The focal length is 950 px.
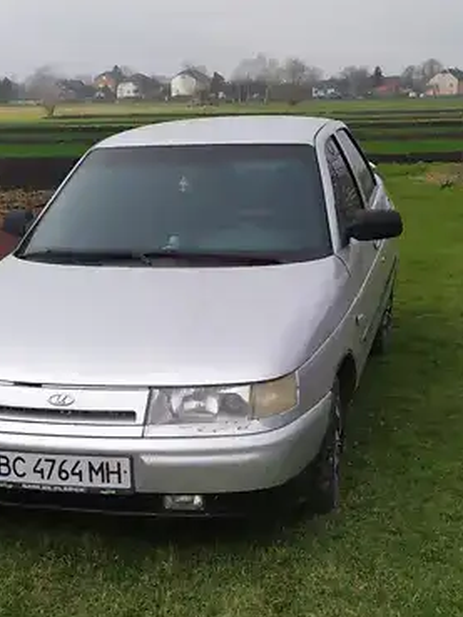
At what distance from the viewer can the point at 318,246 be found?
453 cm

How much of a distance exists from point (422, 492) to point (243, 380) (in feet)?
4.65

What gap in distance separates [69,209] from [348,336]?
5.32ft

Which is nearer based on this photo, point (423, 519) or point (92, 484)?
point (92, 484)

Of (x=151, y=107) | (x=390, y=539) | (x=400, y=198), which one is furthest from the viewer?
(x=151, y=107)

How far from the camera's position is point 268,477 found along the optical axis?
3455 millimetres

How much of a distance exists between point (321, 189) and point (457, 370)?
2.20 m

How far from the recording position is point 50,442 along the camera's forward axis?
134 inches

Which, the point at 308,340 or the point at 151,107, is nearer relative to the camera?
the point at 308,340

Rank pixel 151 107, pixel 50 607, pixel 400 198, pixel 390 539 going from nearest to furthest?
pixel 50 607 → pixel 390 539 → pixel 400 198 → pixel 151 107

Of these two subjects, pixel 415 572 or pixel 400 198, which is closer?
pixel 415 572

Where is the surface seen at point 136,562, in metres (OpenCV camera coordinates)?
(-0.37, 0.99, 3.63)

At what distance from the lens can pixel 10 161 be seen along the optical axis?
35.9 metres

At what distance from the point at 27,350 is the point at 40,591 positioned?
924 millimetres

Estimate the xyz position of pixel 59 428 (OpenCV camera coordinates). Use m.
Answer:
(-0.63, 0.44, 3.42)

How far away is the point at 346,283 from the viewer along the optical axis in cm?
447

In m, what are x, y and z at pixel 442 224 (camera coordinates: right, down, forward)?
(3.07, -1.20, 14.33)

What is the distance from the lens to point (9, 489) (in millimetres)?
3503

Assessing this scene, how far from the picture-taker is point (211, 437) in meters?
3.40

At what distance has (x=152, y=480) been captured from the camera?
3.38 metres

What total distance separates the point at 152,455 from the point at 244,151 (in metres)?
2.24

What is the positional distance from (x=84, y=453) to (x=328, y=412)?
3.45 feet

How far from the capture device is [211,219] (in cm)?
472
